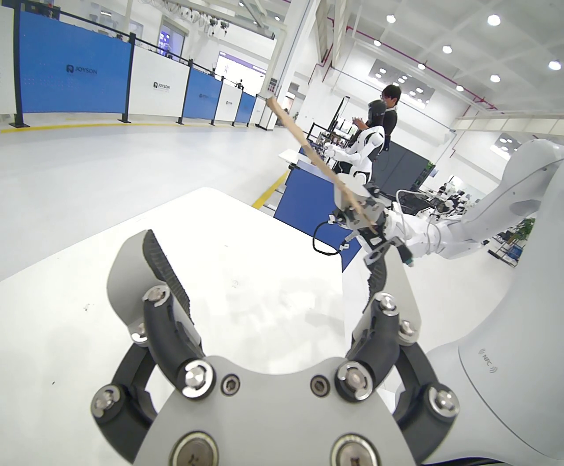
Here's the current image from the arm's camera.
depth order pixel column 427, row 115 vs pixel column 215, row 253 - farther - pixel column 427, row 115
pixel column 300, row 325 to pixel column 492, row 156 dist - 26 feet
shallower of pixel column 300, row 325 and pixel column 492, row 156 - pixel column 300, row 325
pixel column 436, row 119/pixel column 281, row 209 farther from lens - pixel column 436, row 119
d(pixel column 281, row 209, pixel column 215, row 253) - 3 feet
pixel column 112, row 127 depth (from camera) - 9 feet
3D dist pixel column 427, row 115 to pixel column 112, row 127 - 26 feet
